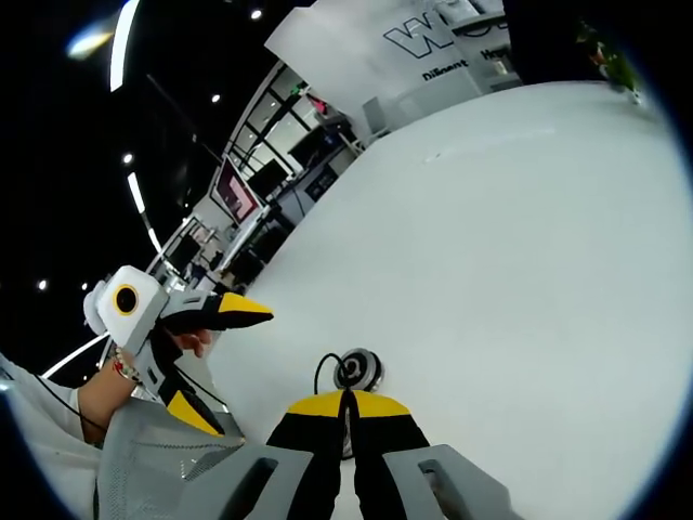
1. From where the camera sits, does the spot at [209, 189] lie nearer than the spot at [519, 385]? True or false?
False
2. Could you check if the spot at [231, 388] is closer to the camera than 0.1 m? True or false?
False
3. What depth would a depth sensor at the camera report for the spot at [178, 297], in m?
The camera is 0.183 m from the spot at [178, 297].
